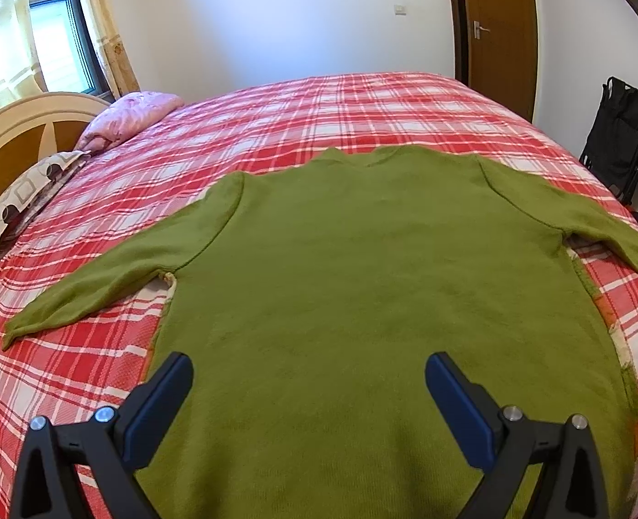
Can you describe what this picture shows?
A green long-sleeved garment is spread out on a bed with a red and white plaid cover, with two dark gripper parts reaching in from the bottom of the view.
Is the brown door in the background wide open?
No, the brown door looks shut.
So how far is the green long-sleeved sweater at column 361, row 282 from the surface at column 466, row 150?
~32.0 centimeters
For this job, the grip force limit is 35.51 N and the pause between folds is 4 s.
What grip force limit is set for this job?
35.51 N
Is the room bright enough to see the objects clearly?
Yes, the room is well lit and the objects are easy to make out.
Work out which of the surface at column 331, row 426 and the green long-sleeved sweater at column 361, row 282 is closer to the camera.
the surface at column 331, row 426
